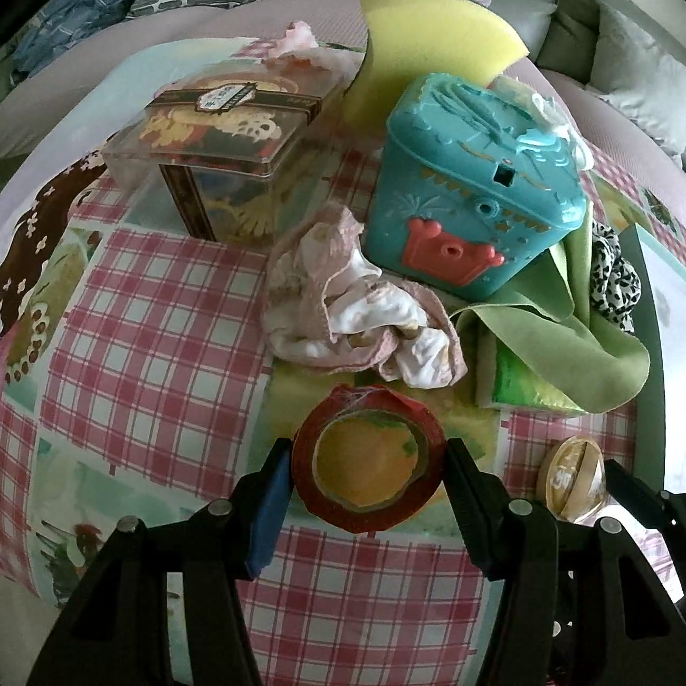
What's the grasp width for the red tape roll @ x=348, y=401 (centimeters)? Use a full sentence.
For the red tape roll @ x=348, y=401, the width is 5.2 centimeters.
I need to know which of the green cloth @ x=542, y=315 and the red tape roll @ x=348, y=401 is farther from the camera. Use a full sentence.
Of the green cloth @ x=542, y=315 and the red tape roll @ x=348, y=401, the more distant from the viewpoint is the green cloth.
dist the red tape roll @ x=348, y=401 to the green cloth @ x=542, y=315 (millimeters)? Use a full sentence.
The Euclidean distance from the red tape roll @ x=348, y=401 to the green cloth @ x=542, y=315 measures 110 millimeters.
